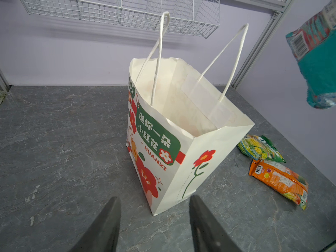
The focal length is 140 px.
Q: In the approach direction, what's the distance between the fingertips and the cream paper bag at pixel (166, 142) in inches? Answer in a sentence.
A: Looking down the gripper's axis, the fingertips are behind the cream paper bag at pixel (166, 142) by 4.0 inches.
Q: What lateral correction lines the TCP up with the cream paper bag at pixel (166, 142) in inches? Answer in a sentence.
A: Seen from the wrist camera, the cream paper bag at pixel (166, 142) is offset from the fingertips by 0.8 inches to the right.
